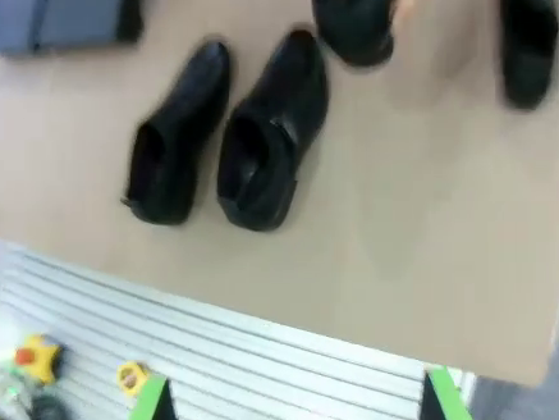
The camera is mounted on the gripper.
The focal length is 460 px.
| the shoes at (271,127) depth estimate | 51 cm |
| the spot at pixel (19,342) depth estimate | 89 cm |
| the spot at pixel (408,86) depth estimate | 55 cm |
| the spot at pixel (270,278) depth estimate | 58 cm |
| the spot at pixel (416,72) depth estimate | 55 cm |
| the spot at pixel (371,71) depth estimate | 57 cm |
